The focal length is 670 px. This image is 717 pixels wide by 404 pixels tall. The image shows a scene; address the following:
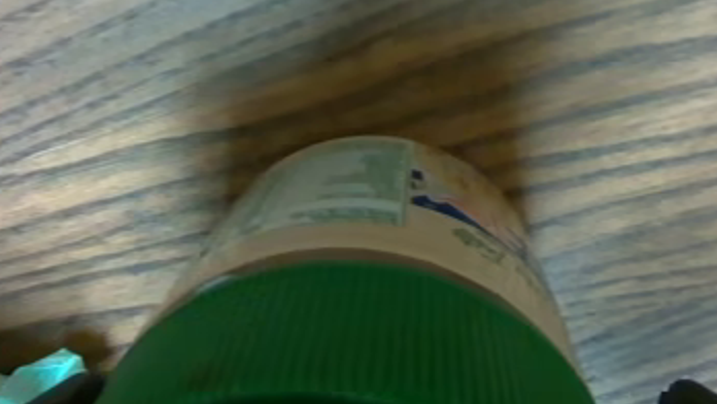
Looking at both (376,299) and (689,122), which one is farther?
(689,122)

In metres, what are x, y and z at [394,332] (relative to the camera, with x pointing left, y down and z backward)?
(-0.003, 0.012, -0.061)

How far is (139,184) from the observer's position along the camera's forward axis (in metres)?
0.14

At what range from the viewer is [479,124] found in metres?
0.13

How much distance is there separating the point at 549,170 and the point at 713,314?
0.164 ft

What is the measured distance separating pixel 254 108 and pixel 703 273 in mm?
101

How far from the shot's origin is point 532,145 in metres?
0.13

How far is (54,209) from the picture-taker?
14.6cm

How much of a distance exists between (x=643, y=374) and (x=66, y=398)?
0.12m

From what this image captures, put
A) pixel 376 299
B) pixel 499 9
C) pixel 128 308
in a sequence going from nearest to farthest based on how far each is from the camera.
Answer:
1. pixel 376 299
2. pixel 499 9
3. pixel 128 308

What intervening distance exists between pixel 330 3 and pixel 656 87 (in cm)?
6.6

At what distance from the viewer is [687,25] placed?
0.404 feet

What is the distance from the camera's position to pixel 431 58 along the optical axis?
129 millimetres

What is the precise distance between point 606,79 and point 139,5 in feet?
0.30

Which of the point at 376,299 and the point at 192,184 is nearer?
the point at 376,299

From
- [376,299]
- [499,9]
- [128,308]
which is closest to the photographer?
[376,299]

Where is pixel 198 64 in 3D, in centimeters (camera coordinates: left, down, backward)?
(3.1, -2.7, -13.3)

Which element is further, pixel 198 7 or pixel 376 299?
pixel 198 7

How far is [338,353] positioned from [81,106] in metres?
0.10

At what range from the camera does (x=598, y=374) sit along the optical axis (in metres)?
0.15

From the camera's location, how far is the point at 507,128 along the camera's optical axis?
13.3cm

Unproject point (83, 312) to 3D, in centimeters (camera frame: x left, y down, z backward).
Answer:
(6.1, 2.5, -15.4)

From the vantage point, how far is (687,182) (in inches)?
5.25
